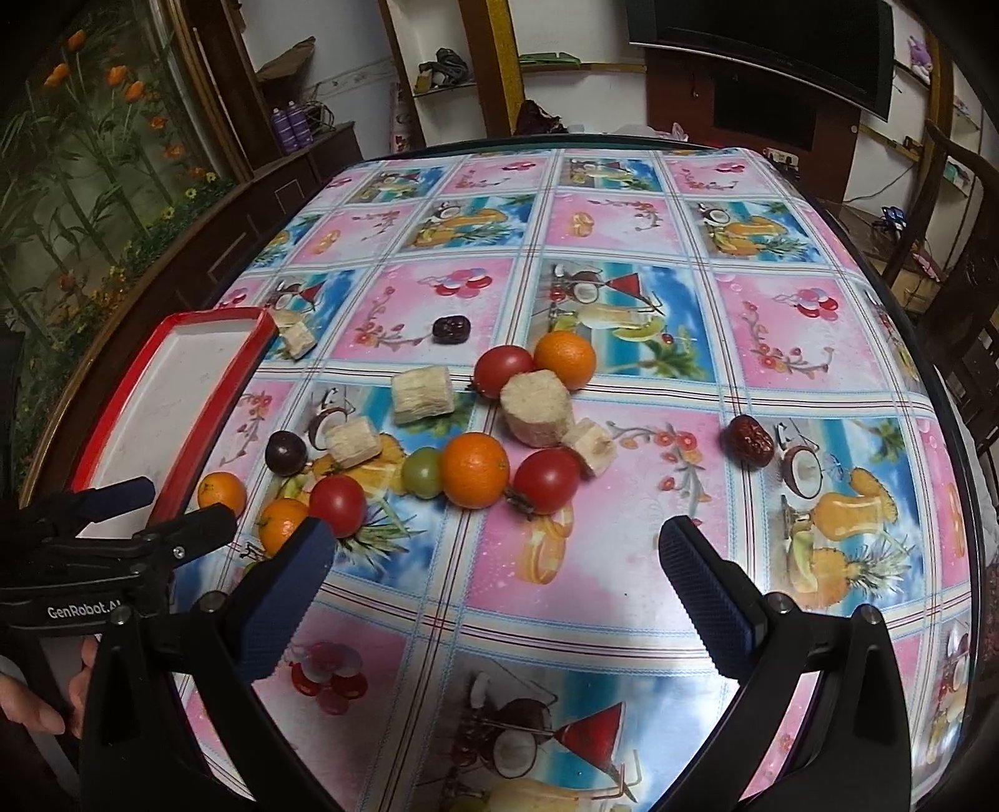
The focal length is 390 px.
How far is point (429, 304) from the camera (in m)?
0.29
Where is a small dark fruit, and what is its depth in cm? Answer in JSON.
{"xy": [747, 438], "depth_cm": 16.6}
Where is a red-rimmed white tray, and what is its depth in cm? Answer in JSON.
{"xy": [178, 396], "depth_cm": 27.8}
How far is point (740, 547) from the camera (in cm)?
15.1
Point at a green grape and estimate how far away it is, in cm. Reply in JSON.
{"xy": [421, 469], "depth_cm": 18.4}
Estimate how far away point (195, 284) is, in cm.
86.4
